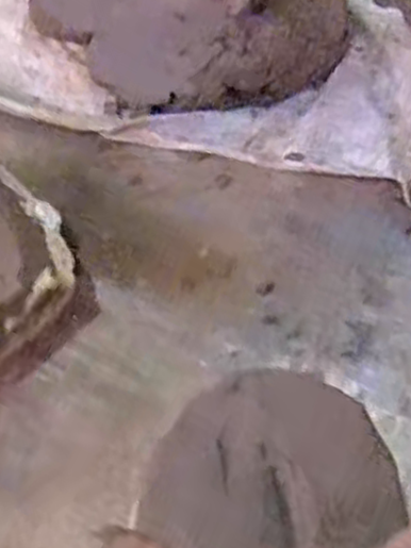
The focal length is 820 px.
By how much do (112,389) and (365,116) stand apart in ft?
1.255

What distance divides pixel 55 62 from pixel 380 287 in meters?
0.482

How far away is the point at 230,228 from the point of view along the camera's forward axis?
2.451ft

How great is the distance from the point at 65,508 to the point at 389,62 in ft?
1.903

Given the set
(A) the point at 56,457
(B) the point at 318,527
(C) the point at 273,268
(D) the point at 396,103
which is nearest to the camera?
(B) the point at 318,527

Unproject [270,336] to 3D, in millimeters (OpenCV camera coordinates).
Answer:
(53, 50, 667)

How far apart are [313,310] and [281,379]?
186 mm

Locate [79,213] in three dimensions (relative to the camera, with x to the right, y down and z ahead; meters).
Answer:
(-0.117, -0.057, 0.759)

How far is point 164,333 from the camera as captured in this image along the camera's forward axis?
0.677 meters

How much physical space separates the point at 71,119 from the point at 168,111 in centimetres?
10.5

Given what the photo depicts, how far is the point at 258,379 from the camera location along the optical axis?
0.502 meters

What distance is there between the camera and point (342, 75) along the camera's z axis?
870 mm

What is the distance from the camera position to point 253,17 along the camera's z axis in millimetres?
814

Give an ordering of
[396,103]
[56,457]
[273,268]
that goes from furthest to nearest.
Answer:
[396,103] → [273,268] → [56,457]

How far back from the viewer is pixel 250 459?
0.490 m

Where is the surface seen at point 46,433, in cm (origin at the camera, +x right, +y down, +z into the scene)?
(-11.7, 11.6, 62.2)

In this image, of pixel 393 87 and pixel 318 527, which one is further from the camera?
pixel 393 87

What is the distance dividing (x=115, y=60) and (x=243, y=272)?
311 millimetres

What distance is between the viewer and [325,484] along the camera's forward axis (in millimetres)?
483

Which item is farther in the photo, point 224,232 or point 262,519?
point 224,232

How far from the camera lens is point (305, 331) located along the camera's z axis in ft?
2.193

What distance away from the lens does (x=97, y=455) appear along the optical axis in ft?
1.979

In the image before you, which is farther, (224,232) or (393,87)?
(393,87)
